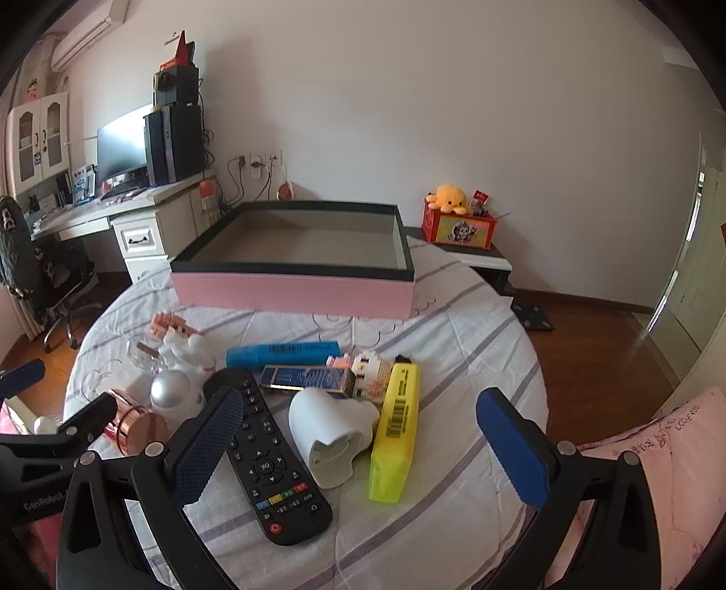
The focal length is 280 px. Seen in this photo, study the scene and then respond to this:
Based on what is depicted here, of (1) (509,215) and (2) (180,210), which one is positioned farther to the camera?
(1) (509,215)

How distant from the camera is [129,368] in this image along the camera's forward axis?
7.59 inches

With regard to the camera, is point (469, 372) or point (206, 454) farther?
point (469, 372)

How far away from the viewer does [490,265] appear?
1.130m

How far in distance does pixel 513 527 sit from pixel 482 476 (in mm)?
49

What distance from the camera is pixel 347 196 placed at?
4.420 ft

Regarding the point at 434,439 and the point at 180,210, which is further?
the point at 180,210

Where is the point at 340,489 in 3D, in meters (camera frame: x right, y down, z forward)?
(-0.011, 0.116, 0.156)

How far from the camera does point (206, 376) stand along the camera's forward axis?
0.198 metres

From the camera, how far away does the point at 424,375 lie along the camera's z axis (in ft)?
0.781

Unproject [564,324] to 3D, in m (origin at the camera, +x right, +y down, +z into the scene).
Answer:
(1.357, 0.091, 1.467)

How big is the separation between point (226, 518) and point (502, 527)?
0.180 m

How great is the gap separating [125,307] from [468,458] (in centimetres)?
43.1

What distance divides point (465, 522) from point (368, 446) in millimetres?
89

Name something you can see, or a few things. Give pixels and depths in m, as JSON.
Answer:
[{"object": "shiny rose-gold cylinder", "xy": [136, 427], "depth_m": 0.135}, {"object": "yellow highlighter", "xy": [394, 436], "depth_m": 0.168}, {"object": "blue-and-gold box", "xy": [304, 378], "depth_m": 0.203}, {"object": "red toy box", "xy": [458, 227], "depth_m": 1.205}, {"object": "blue marker", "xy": [282, 352], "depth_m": 0.239}, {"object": "pink box", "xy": [295, 293], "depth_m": 0.289}]

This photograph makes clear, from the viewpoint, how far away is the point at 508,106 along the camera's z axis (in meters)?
0.991

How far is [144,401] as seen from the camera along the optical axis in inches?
7.36

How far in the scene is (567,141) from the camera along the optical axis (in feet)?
3.391
